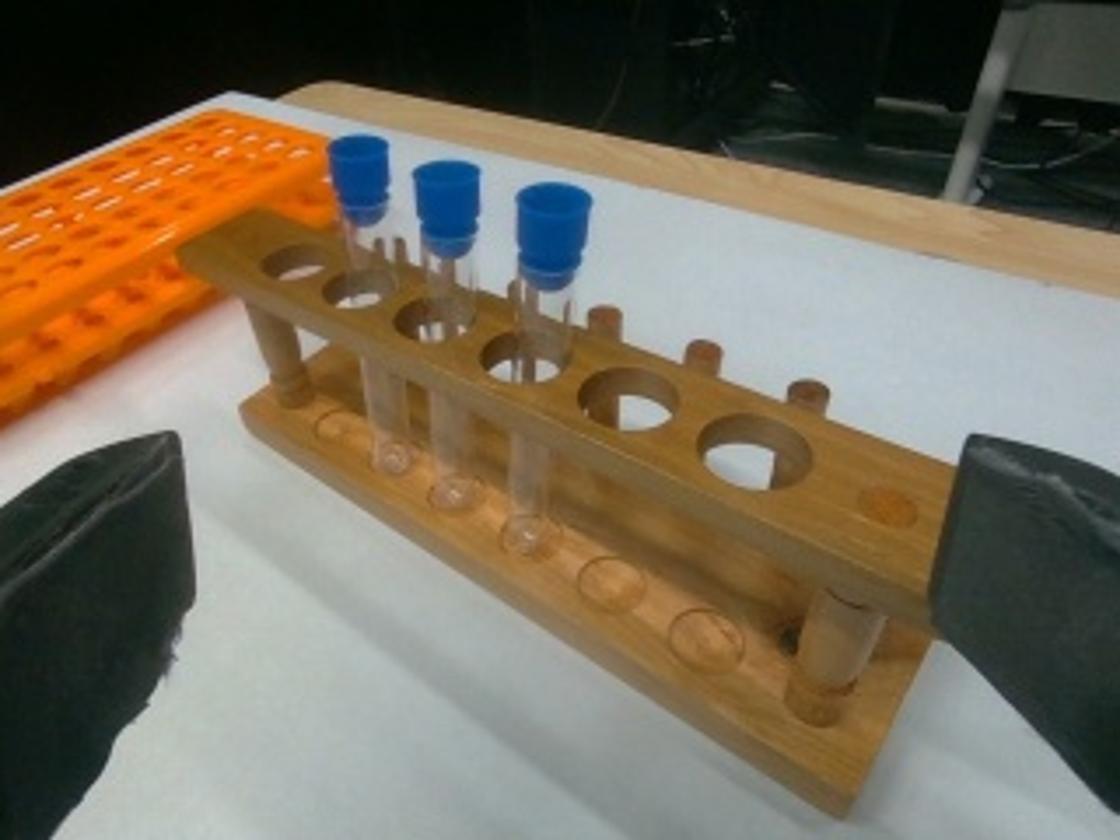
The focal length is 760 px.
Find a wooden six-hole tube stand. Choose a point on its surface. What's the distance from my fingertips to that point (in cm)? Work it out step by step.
Where the fingertips would meet: pixel (541, 463), depth ≈ 11.2 cm
Wooden six-hole tube stand: pixel (733, 589), depth ≈ 21.3 cm
Ahead = object depth − fingertip depth = 21.3 − 11.2 = 10.1 cm
Right of the fingertips ≈ 6.2 cm
Down from the fingertips ≈ 4.1 cm
Straight-line distance = √(ahead² + right² + down²) = √(10.1² + 6.2² + 4.1²) = 12.5 cm
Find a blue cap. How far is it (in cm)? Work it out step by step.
Location: (551, 201)
Opposite edges: (554, 183), (554, 288)
Apparent span = 288 − 183 = 105 px
True span ≈ 2.3 cm
Distance from the camera = focal length × true span ÷ apparent span = 760 × 2.3 ÷ 105 = 16.6 cm
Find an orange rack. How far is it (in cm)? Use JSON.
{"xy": [43, 278], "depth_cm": 32.8}
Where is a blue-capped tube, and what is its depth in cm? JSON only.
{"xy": [355, 152], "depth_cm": 19.4}
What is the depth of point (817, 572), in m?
0.140
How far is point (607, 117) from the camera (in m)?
1.621
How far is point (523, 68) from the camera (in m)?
1.660
